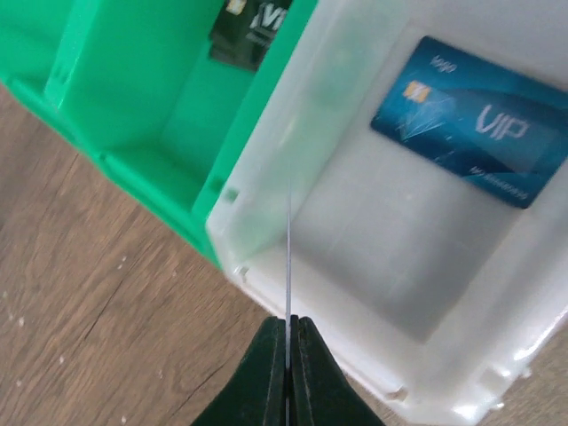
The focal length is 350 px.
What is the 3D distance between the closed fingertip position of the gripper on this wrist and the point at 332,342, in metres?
0.075

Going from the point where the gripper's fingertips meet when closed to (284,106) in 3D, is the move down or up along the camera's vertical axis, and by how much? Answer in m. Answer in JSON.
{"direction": "up", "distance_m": 0.075}

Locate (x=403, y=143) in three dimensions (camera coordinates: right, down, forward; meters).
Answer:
(0.065, -0.037, 0.184)

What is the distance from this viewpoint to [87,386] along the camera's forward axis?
0.302 m

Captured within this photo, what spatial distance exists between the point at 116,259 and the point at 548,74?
11.97 inches

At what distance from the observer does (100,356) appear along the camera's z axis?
0.294m

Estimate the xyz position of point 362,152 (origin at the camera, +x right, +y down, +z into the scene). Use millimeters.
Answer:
(45, -34, 195)

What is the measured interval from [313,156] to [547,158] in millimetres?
108

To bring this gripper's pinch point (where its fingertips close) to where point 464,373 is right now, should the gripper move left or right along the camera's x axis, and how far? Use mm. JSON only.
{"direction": "right", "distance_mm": 61}

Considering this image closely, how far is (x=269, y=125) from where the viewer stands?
13.5 cm

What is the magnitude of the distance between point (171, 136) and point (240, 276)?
12.6cm

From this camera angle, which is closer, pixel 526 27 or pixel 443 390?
pixel 443 390

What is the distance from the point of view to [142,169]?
0.217 meters

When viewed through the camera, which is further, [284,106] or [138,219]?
[138,219]

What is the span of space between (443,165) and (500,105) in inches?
1.47

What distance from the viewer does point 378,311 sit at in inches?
7.64

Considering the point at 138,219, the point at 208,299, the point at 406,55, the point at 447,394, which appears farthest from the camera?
the point at 138,219

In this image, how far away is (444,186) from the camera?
0.589ft

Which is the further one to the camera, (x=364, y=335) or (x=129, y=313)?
(x=129, y=313)

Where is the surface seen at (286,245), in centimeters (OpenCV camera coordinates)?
(0.2, 2.0, 21.2)

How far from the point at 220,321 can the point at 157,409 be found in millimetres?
99

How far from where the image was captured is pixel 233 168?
0.463 feet

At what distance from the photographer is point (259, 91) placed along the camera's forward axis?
0.448ft

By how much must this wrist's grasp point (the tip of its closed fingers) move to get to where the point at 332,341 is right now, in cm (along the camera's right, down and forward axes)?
(2.2, 2.6, 6.7)

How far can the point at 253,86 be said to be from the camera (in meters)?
0.138

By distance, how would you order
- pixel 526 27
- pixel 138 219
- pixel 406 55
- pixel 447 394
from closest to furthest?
pixel 447 394
pixel 526 27
pixel 406 55
pixel 138 219

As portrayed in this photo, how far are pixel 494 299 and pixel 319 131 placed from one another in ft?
0.339
